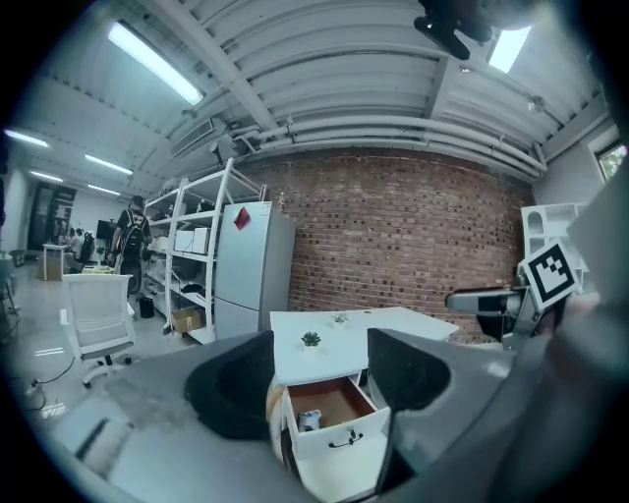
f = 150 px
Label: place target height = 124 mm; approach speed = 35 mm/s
Query: Tell me if the red brick wall @ <414, 236> is beyond 0.7 meters from the camera. Answer yes or no.
Result: Yes
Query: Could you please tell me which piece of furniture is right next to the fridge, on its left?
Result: A white metal shelving unit
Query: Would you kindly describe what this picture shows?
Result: A fisheye view from a gripper shows a workshop-like room with a brick wall, a fridge, shelves, an office chair, and a white table with small plants near an open drawer.
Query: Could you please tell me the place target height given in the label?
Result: 124 mm
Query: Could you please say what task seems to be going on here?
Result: The gripper seems to be working at an open drawer, perhaps to handle the item inside or close it.
